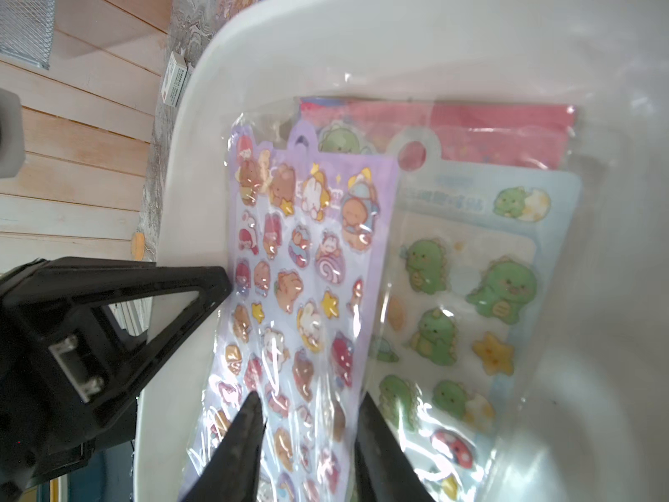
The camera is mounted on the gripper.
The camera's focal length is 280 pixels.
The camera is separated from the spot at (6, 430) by 7.7cm.
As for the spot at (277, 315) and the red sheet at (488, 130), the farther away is the spot at (277, 315).
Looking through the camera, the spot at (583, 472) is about 9.2cm away.
